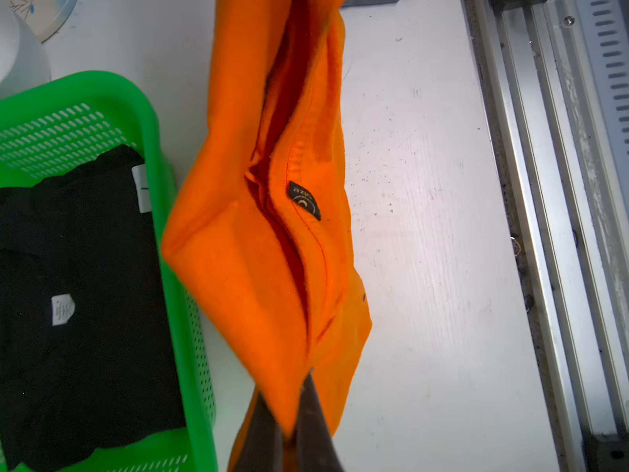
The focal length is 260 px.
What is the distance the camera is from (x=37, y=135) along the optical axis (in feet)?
0.755

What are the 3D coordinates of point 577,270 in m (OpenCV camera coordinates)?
(0.257, 0.032, 0.286)

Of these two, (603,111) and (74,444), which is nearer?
(74,444)

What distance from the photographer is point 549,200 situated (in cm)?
29.1

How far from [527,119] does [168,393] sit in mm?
458

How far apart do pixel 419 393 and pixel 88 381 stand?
1.099 feet

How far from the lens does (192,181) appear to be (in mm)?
67

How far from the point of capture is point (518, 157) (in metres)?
0.294

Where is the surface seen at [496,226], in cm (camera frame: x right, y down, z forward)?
(18.5, -1.0, 29.0)

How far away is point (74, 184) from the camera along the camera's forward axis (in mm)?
266

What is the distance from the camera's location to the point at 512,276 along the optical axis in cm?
28.7

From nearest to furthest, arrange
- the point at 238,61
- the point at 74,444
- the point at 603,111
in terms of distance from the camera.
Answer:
the point at 238,61 < the point at 74,444 < the point at 603,111

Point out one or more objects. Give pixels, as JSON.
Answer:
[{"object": "orange t-shirt", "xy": [263, 253]}]

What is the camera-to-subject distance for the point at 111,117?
23.0 centimetres

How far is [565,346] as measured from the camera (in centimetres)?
28.1

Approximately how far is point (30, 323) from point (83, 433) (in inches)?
4.63

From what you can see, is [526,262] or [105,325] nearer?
[105,325]

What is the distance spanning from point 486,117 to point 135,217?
0.391 m
